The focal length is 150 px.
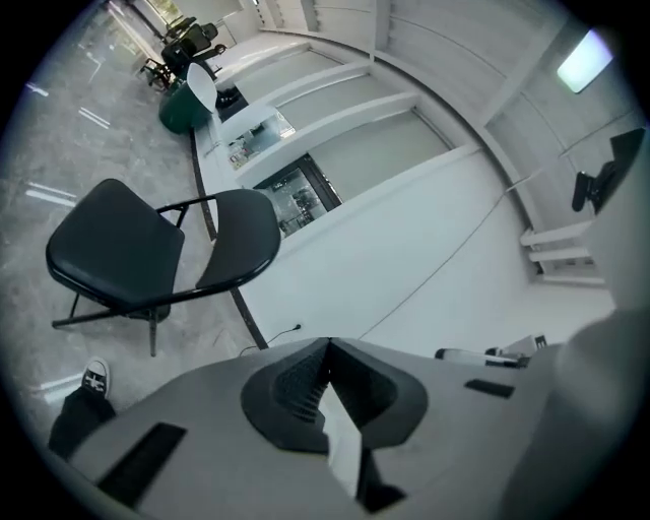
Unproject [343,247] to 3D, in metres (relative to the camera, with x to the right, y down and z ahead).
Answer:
(0.116, -0.086, 1.084)

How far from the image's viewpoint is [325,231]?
1.108 meters

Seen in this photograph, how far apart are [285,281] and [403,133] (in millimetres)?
1842

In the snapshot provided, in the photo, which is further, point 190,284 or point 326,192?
point 326,192

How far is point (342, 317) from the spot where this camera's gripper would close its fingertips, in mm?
1007

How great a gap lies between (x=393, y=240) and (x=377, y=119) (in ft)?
4.620

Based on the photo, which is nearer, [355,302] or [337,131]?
[355,302]

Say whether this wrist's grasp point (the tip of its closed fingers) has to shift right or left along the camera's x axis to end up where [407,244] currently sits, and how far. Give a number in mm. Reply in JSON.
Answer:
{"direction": "right", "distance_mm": 568}

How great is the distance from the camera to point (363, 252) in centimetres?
106.4

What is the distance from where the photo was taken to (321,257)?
1.097m

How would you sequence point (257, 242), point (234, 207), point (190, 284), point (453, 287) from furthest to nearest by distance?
1. point (453, 287)
2. point (190, 284)
3. point (234, 207)
4. point (257, 242)

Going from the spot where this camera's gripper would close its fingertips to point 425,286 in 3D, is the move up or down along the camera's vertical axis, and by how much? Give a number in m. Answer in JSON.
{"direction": "down", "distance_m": 0.146}

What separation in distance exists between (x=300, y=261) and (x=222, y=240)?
747 millimetres

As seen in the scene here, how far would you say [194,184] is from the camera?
1251 millimetres

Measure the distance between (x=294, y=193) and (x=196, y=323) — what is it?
1418 millimetres

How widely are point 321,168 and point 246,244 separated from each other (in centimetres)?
126.9

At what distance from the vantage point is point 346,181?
127.3 cm

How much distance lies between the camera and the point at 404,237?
1.033 metres

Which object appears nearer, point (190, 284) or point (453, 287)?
point (190, 284)

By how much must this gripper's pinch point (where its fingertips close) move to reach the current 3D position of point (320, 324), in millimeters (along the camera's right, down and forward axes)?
(-59, 419, 950)

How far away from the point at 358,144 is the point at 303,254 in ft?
3.941

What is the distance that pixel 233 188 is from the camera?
47.85 inches

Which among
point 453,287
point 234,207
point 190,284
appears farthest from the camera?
point 453,287

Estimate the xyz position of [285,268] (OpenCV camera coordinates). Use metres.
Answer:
(-0.310, 0.070, 1.121)

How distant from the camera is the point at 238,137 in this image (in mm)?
1537

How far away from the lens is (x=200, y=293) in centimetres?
26.7

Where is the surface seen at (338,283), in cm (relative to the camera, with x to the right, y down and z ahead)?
(7.9, 17.3, 106.8)
